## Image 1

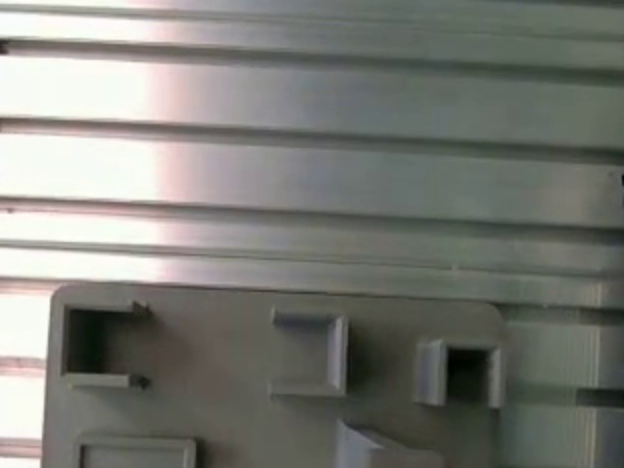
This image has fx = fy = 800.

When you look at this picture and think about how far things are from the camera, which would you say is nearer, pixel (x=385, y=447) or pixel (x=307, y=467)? pixel (x=385, y=447)
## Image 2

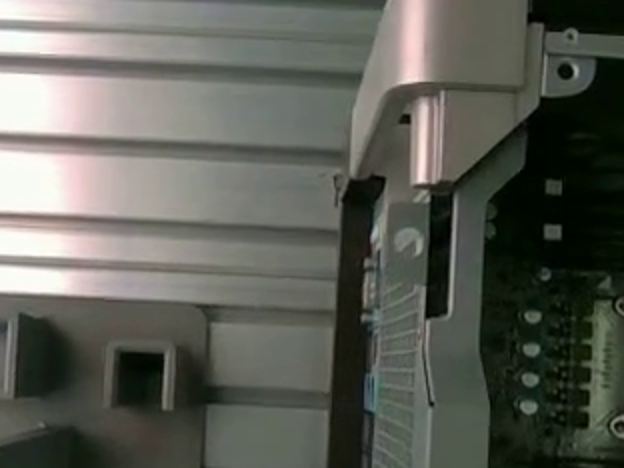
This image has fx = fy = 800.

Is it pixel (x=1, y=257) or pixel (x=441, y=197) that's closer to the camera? pixel (x=441, y=197)
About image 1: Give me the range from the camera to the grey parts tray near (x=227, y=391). about 0.373m
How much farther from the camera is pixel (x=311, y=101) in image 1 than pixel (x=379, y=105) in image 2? 0.155m
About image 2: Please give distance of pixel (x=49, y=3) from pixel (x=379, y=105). about 0.231m
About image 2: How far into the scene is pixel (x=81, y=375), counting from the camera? about 0.371m
